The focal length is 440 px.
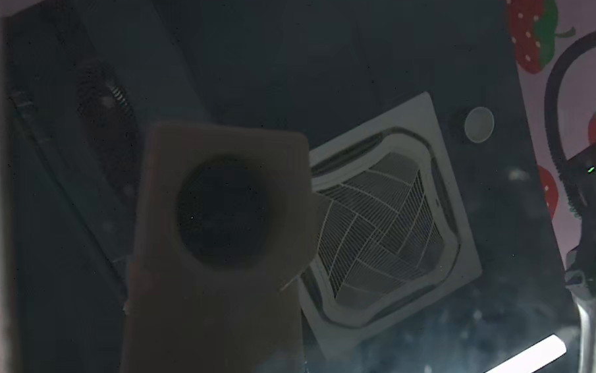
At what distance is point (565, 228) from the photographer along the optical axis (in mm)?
135

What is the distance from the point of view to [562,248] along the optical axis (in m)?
0.134

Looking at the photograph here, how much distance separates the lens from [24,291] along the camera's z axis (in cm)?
11.3

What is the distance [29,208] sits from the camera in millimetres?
117

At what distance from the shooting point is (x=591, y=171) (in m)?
0.140

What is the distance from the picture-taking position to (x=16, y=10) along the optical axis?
12.6cm

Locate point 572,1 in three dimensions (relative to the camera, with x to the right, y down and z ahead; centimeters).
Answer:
(9.1, -5.6, 15.0)

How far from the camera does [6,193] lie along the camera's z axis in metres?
0.117

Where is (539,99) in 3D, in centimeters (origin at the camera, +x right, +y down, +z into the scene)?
(7.8, -2.5, 14.2)

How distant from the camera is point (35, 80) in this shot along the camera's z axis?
4.85 inches

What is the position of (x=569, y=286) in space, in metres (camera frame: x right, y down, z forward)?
(0.087, 0.030, 0.132)

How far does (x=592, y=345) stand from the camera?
0.423 feet
